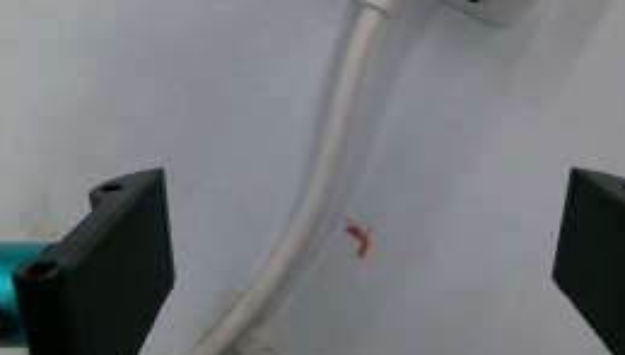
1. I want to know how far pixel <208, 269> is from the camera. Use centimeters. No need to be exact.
17
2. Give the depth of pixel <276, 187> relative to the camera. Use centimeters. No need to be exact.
17
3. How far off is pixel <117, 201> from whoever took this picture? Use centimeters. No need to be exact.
9
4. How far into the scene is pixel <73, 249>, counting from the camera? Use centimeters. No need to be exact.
7
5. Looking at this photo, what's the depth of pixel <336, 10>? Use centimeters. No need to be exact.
17
